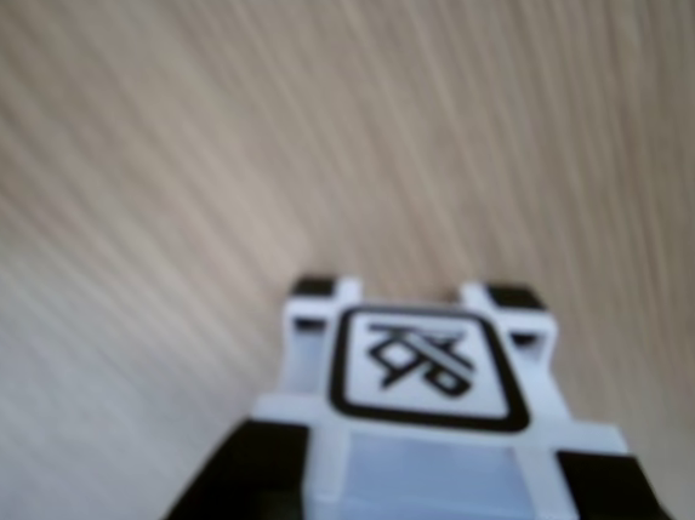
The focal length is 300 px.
Let me know the depth of the spot at column 70, row 502. 0.090 m.
distance camera the spot at column 18, row 439 0.076 m.
What's the depth to the spot at column 546, row 100? 0.087 m.
Please compute the straight-line distance between the spot at column 18, row 439 and the spot at column 619, row 62. 0.202 m.
Distance of the spot at column 69, row 363 from the lens? 0.072 m.
For this image, determine the depth of the spot at column 537, row 11. 0.076 m.
What's the z-distance of the spot at column 619, row 62 from the camera? 0.090 m.
